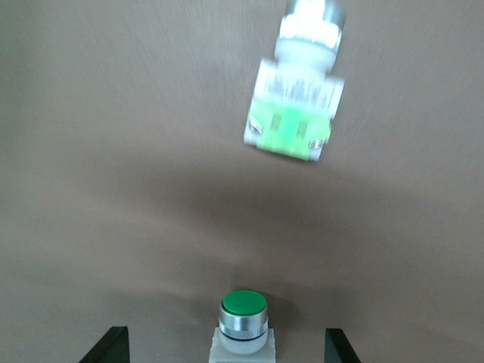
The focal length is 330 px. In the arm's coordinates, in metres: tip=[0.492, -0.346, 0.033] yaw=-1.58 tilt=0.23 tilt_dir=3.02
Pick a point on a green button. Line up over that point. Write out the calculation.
Green button: at (241, 302)
Where the gripper would land: (231, 307)
Gap right in the picture ≈ 0.005 m
Gap up in the picture ≈ 0.000 m
Picture right, in the arm's axes = (cos(yaw), sin(yaw)) = (cos(-1.58), sin(-1.58)) = (-0.009, -1.000)
Picture up, in the arm's axes = (-sin(yaw), cos(yaw)) = (1.000, -0.009)
Move = gap right * picture right + gap up * picture up = 0.005 * (-0.009, -1.000) + 0.000 * (1.000, -0.009) = (0.000, -0.005) m
Target = tip + move = (0.492, -0.346) + (0.000, -0.005) = (0.492, -0.351) m
Length of the move = sqrt(0.000^2 + (-0.005)^2) = 0.005 m
Already lined up (within 0.02 m)? 0.005 < 0.02, so yes
